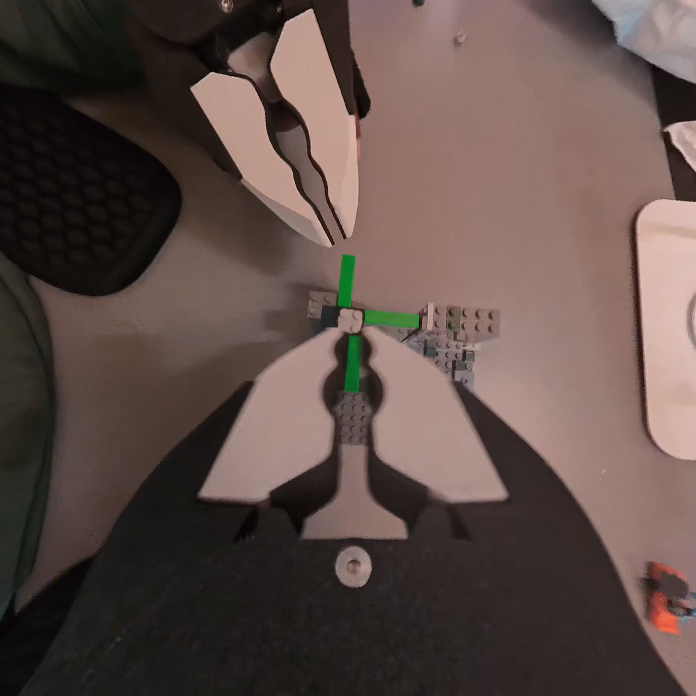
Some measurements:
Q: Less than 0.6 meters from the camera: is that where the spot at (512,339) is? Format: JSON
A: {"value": true}
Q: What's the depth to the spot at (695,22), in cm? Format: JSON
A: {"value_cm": 24.3}
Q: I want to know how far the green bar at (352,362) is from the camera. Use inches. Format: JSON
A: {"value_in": 6.8}
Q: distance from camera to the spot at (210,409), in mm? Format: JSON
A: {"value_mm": 239}
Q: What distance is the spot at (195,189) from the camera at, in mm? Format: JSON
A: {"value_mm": 261}
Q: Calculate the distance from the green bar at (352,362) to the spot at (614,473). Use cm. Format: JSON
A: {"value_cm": 24.4}
